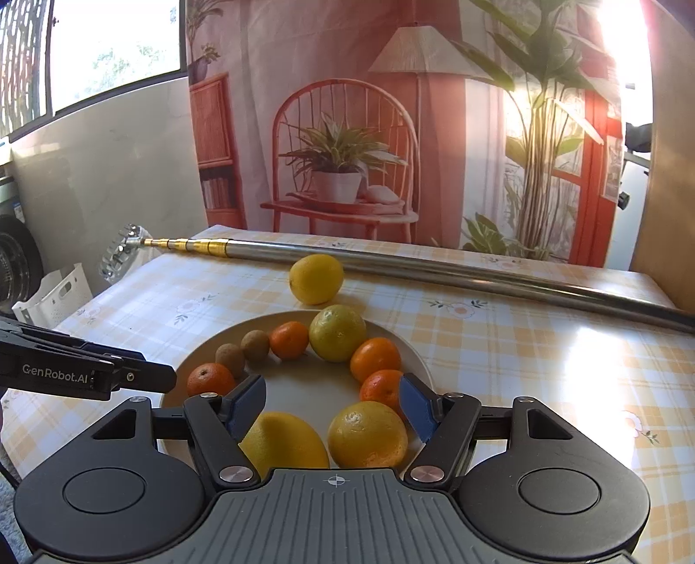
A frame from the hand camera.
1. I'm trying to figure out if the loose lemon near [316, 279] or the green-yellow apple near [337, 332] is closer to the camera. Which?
The green-yellow apple
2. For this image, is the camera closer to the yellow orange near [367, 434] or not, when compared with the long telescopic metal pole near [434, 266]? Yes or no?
Yes
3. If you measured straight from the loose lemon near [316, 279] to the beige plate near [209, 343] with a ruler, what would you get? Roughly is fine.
~13 cm
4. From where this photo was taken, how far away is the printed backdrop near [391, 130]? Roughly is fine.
~68 cm
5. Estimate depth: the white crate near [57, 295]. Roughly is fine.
~85 cm
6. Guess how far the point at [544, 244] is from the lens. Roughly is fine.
~64 cm
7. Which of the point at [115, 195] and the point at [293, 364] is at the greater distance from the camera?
The point at [115, 195]
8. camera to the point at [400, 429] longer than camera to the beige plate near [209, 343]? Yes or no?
No
